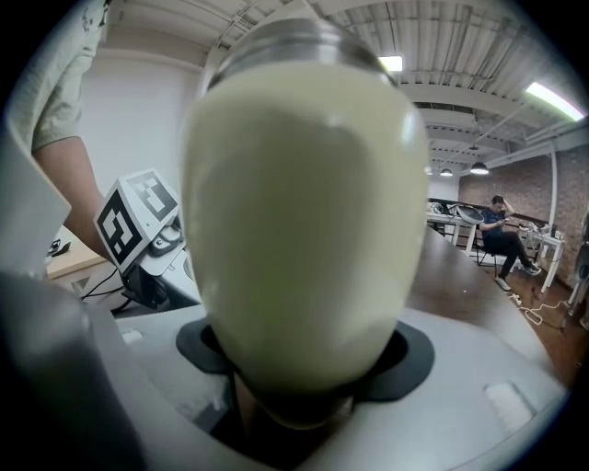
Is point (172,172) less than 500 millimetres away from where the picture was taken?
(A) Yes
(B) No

(B)

